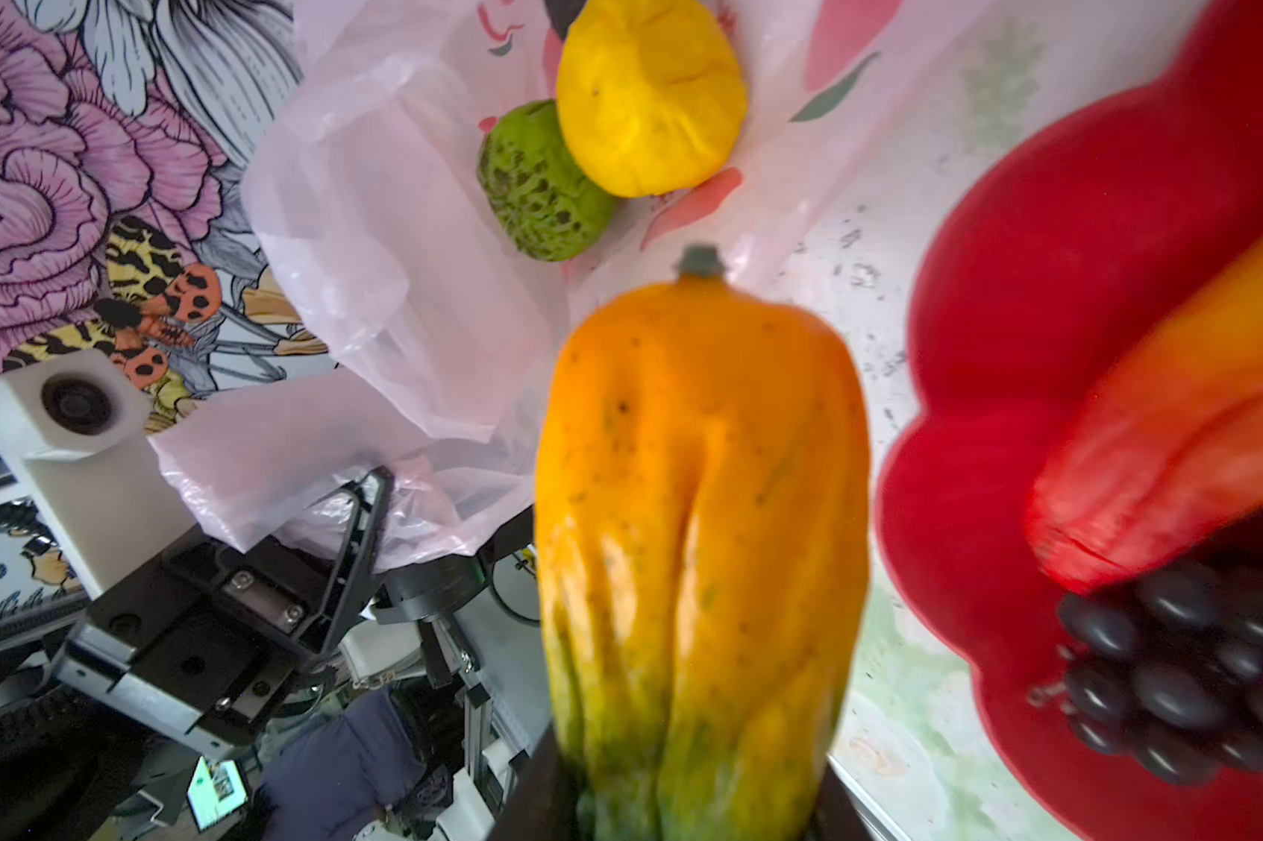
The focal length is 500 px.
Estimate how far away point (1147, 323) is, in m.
0.150
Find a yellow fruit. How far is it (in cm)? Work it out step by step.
Pixel: (653, 104)
Edges: (557, 92), (745, 92)
Apparent size = 745 - 557 = 188 px
Physical size: about 7.5 cm
Depth = focal length * physical size / apparent size = 500 * 7.5 / 188 = 19.9 cm
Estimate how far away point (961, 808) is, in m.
0.251
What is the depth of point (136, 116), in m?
0.370
